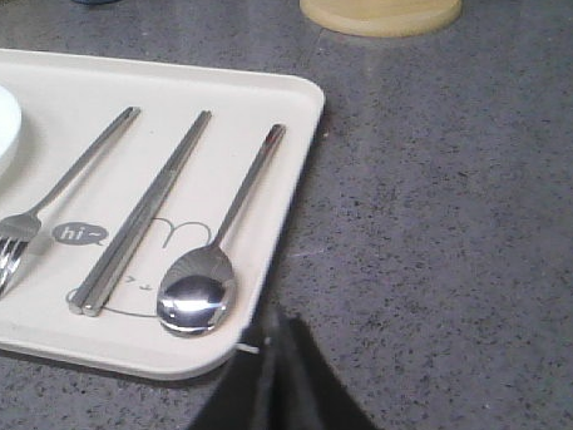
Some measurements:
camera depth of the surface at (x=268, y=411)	8.4 cm.
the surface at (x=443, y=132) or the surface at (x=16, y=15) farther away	The surface at (x=16, y=15).
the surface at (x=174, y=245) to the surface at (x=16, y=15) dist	37.3 cm.
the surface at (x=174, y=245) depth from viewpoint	33.6 cm.
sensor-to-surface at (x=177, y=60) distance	50.5 cm.
